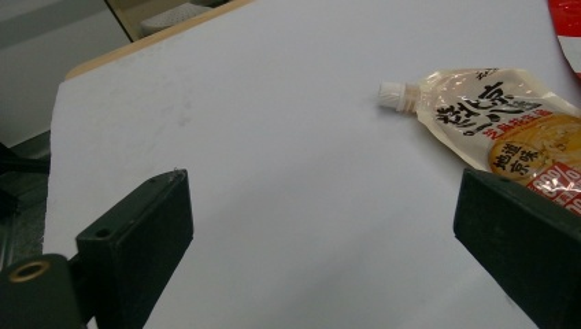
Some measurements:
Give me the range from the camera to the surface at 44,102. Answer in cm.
Roughly 119.9 cm.
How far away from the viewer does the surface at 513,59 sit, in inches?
Roughly 9.1 in.
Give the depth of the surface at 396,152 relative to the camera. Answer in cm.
Roughly 19.5 cm.
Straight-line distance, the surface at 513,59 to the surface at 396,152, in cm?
Roughly 13.3 cm.
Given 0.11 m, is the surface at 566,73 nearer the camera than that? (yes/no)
No.
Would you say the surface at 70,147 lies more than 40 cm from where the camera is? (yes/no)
No.
